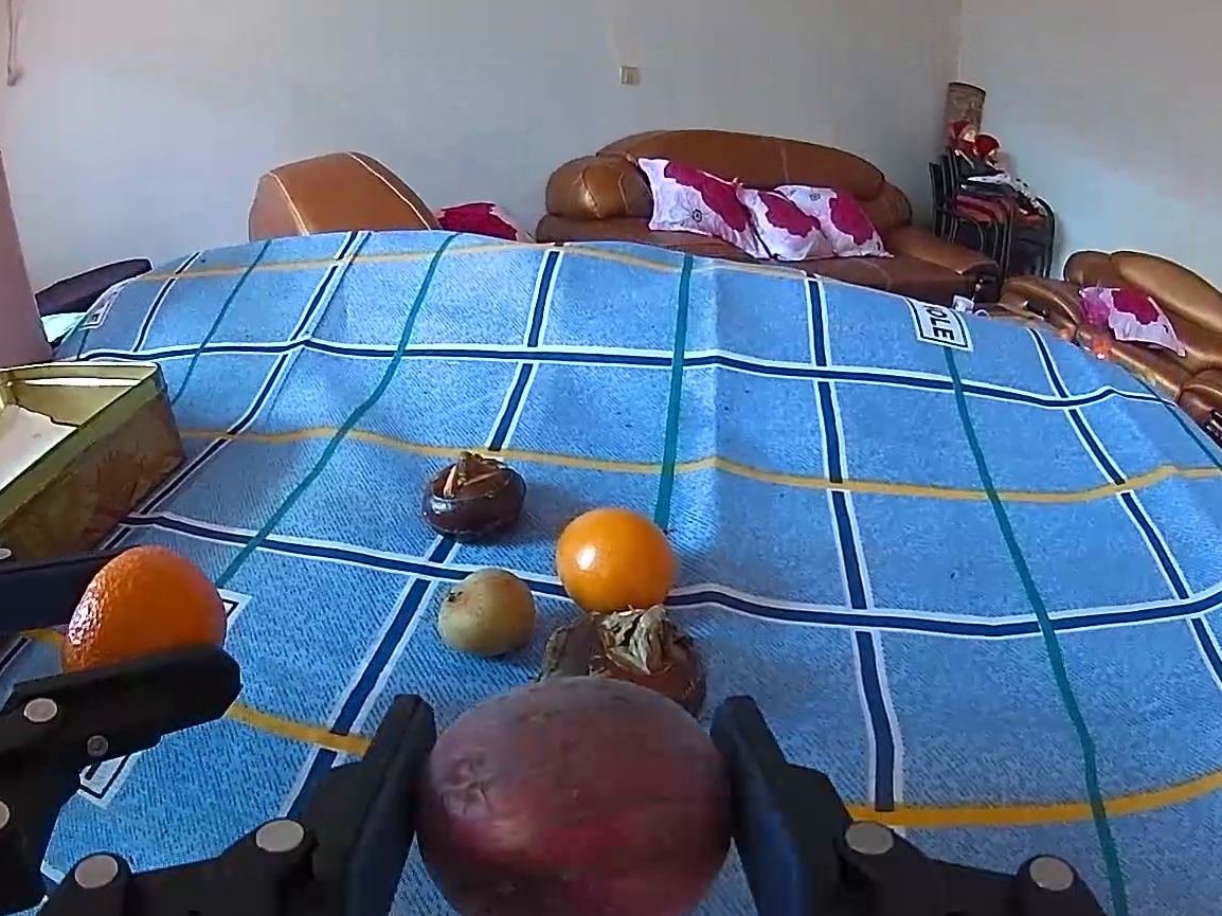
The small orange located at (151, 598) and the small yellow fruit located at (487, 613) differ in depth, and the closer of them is the small orange.
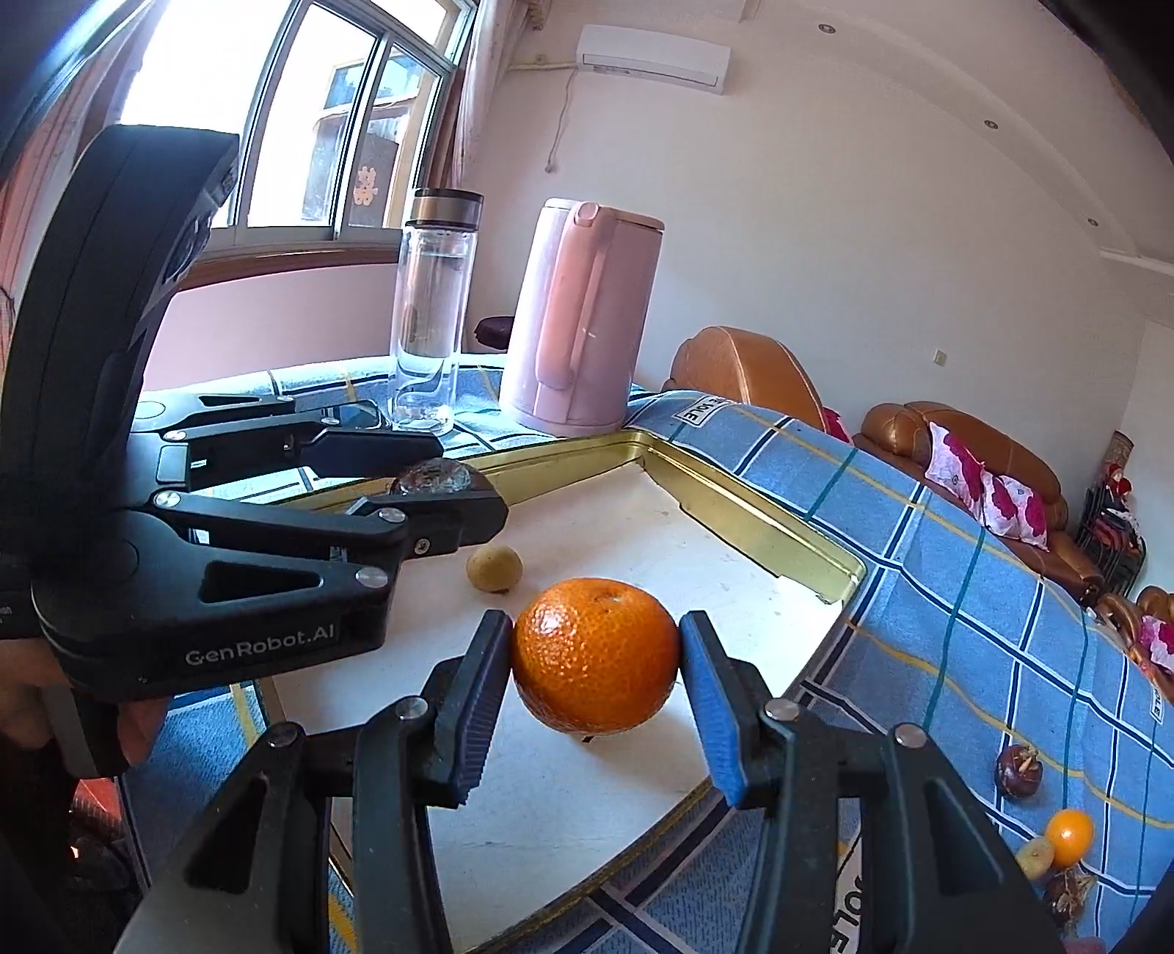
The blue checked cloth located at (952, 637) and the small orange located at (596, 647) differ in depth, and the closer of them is the small orange.
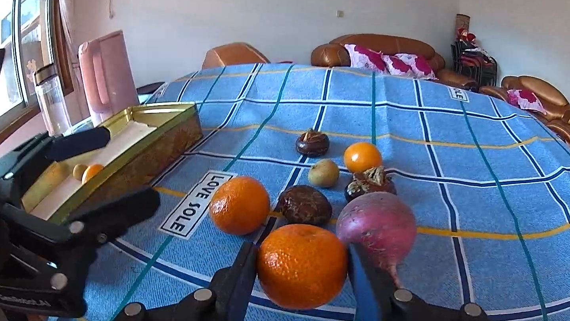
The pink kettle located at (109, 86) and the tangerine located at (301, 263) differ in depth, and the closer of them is the tangerine.
